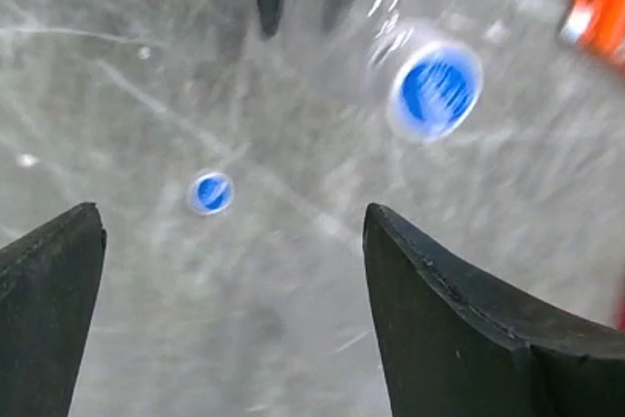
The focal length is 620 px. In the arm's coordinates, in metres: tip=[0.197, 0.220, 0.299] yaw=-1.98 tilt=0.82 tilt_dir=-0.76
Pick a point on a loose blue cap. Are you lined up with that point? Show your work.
Loose blue cap: pixel (211, 192)
Where the gripper would land if lowered vertically: (103, 122)
Gap right in the picture ≈ 0.074 m
Gap up in the picture ≈ -0.052 m
Picture right, in the arm's axes = (cos(yaw), sin(yaw)) = (cos(-1.98), sin(-1.98)) = (-0.398, -0.917)
Picture up, in the arm's axes = (-sin(yaw), cos(yaw)) = (0.917, -0.398)
Move = gap right * picture right + gap up * picture up = 0.074 * (-0.398, -0.917) + (-0.052) * (0.917, -0.398) = (-0.077, -0.047) m
Goal = tip + move = (0.197, 0.220) + (-0.077, -0.047) = (0.120, 0.173) m
Length of the move = sqrt((-0.077)^2 + (-0.047)^2) = 0.090 m
Lined up (within 0.02 m)? 0.090 >= 0.02, so no
